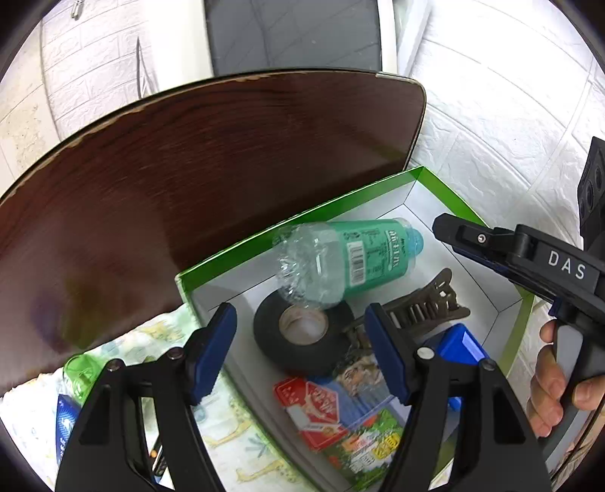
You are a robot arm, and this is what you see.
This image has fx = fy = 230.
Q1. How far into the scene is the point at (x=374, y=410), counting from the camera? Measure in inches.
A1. 4.7

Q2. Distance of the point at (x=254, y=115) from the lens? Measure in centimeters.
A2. 9.8

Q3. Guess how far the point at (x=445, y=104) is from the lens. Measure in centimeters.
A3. 17.0

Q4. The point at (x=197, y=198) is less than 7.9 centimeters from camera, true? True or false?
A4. False

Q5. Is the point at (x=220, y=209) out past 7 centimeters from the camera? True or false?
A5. True

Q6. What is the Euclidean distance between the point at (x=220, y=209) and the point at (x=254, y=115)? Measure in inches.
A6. 2.2

